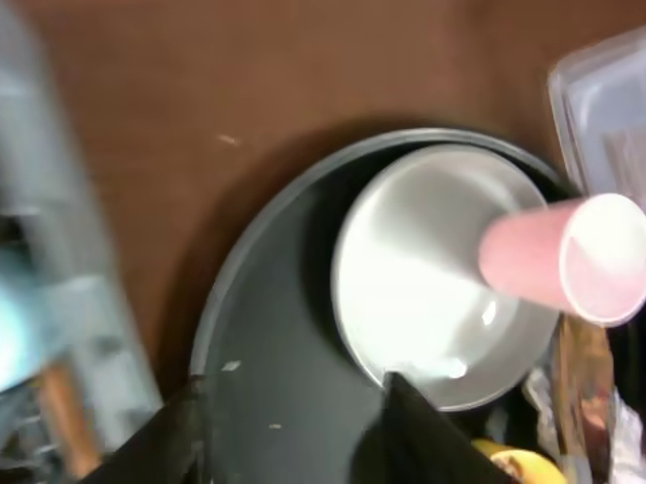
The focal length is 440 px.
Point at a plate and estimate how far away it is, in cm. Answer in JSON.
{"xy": [420, 309], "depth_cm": 32.5}
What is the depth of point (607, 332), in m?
0.368
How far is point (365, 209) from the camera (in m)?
0.302
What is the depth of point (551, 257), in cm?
25.4
